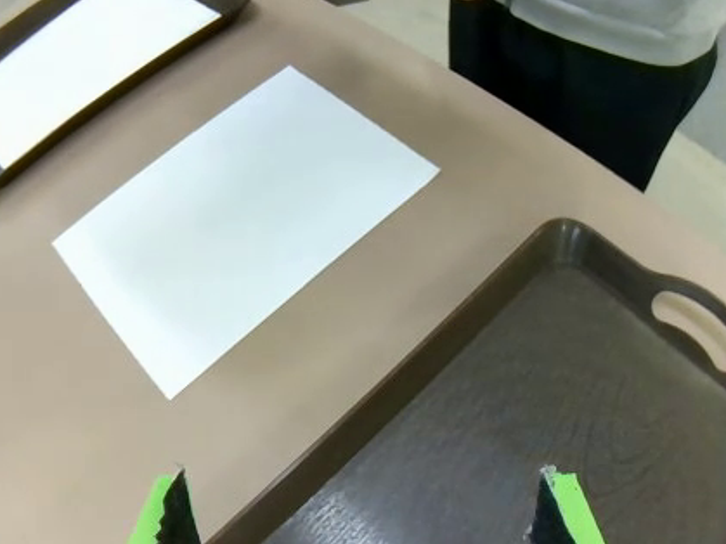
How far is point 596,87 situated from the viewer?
1.923ft

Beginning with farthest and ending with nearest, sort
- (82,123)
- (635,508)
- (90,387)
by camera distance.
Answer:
(82,123), (90,387), (635,508)

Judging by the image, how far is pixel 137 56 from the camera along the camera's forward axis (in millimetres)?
624

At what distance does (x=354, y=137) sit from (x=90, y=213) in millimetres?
245

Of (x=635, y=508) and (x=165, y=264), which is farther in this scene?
(x=165, y=264)

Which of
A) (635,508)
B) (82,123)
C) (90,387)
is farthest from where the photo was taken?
(82,123)

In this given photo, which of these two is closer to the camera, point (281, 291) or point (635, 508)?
point (635, 508)

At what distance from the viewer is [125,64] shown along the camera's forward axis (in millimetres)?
623

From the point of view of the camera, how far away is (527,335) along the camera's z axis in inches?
17.41

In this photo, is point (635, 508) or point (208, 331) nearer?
point (635, 508)

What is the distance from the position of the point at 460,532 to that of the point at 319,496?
0.098m

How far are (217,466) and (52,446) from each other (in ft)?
0.464

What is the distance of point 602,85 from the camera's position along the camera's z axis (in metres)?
0.582

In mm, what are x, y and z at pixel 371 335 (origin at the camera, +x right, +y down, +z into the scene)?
(6, 43, 434)

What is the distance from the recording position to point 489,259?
1.497 ft

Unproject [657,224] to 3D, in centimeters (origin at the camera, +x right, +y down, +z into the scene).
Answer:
(22.8, -3.9, 45.4)

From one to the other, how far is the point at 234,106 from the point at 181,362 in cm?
25.2

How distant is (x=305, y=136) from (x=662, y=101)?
364 millimetres

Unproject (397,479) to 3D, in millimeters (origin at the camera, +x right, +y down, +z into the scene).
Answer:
(24, 139, 410)

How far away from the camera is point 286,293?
0.459 metres

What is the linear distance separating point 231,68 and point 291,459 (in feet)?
1.272

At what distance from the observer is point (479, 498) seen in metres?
0.391

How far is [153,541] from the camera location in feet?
0.342
